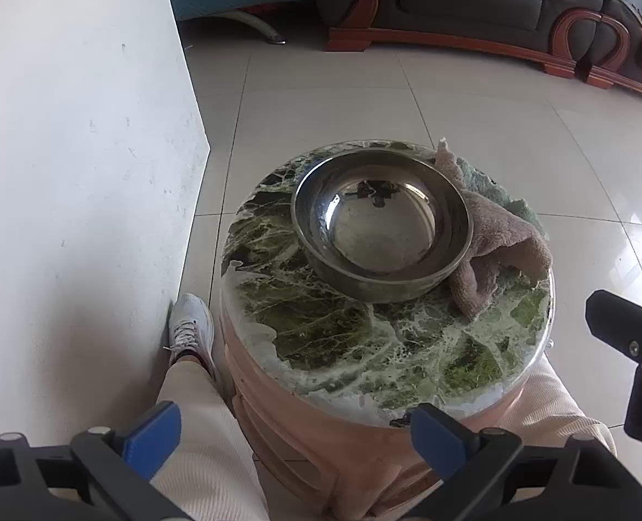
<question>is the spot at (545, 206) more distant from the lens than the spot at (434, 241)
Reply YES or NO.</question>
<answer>YES</answer>
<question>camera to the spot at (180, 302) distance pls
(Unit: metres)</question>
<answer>0.799 metres</answer>
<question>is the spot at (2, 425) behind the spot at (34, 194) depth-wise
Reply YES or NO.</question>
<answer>NO</answer>
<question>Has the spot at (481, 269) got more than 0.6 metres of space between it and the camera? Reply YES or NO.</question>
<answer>NO</answer>
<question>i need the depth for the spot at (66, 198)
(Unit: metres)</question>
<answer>0.455 metres</answer>
